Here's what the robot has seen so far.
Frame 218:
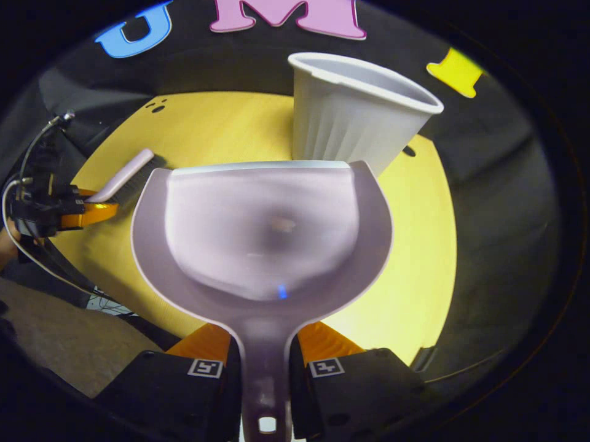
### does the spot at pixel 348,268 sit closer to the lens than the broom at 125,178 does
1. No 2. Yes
2.

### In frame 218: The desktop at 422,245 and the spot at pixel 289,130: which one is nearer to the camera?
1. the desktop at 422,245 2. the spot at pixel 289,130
1.

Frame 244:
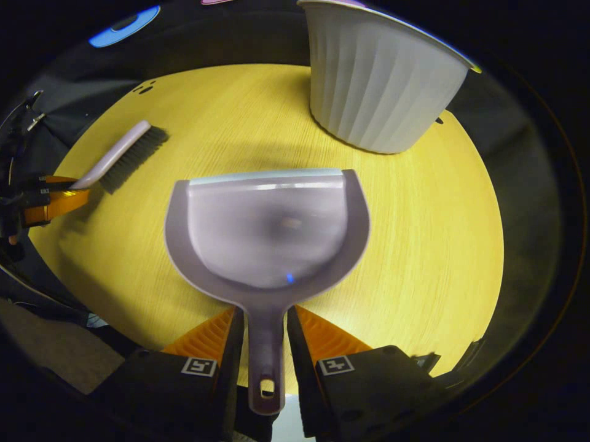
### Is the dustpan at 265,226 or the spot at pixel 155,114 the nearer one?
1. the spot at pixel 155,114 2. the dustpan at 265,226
2.

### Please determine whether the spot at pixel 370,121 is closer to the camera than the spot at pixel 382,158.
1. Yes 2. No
1.

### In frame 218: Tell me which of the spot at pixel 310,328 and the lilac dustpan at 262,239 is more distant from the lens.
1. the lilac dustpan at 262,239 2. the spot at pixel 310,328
1.

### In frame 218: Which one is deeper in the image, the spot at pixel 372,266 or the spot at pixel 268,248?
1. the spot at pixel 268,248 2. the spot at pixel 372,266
1.

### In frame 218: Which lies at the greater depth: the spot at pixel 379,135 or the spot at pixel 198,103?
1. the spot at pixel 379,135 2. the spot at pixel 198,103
2.

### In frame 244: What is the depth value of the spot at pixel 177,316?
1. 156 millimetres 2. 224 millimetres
1.

